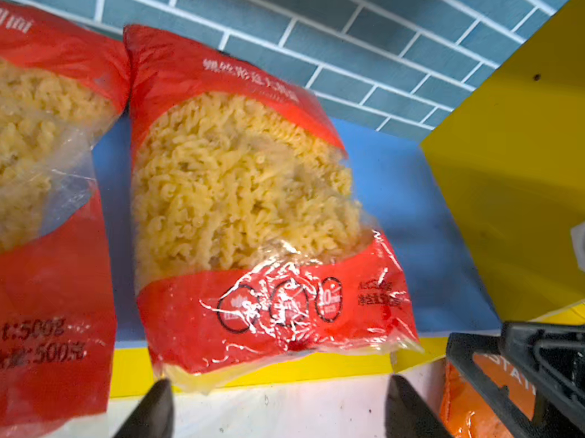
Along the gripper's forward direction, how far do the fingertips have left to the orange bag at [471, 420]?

about 177 millimetres

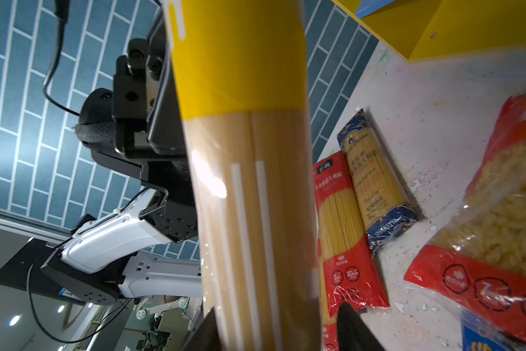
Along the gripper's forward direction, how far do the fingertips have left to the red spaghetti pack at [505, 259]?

about 56 millimetres

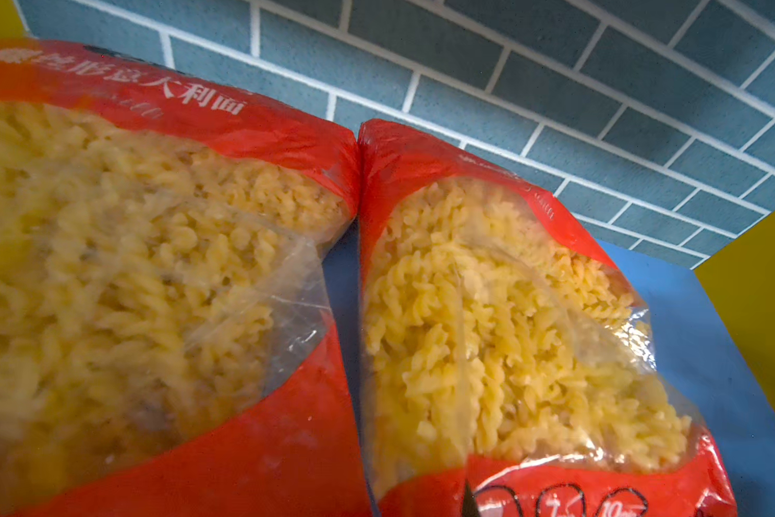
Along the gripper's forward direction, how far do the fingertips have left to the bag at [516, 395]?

about 25 millimetres

